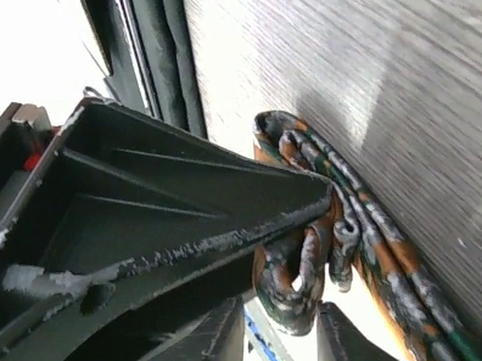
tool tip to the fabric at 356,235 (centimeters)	3
